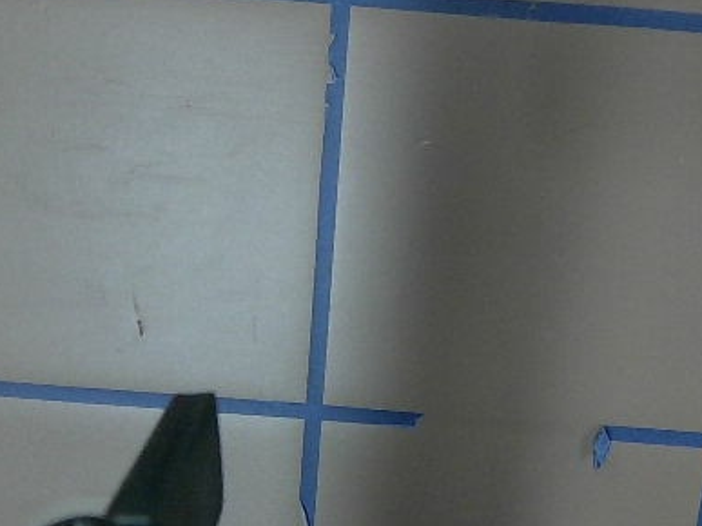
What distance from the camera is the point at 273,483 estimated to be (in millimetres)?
523

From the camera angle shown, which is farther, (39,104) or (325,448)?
(325,448)

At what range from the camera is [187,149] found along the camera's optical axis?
46.5cm

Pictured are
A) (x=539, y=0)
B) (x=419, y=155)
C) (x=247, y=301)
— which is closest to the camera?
(x=539, y=0)

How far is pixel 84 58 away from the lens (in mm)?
455

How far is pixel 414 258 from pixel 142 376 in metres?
0.173

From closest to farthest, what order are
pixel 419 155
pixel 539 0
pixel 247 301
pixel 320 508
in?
pixel 539 0, pixel 419 155, pixel 247 301, pixel 320 508

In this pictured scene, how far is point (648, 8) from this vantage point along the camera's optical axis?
0.428 metres

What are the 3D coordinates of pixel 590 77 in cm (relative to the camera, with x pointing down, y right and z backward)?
(-9.9, 12.8, -44.0)

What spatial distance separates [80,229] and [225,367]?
4.43 inches

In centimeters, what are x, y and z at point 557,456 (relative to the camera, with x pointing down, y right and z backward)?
(11.5, 12.3, -50.6)

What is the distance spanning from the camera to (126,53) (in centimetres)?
45.3

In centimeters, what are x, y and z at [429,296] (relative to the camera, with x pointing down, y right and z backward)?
(1.9, 4.4, -48.2)

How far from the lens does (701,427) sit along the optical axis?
494mm

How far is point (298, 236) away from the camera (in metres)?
0.476

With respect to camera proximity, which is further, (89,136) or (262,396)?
(262,396)

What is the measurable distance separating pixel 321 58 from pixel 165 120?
9.1 cm

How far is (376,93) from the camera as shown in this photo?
0.451 m

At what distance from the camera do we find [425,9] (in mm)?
437

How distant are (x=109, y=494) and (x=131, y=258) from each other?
0.151 meters

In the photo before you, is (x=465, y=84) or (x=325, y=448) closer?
(x=465, y=84)

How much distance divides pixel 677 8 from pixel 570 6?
0.184ft

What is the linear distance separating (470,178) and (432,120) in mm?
38
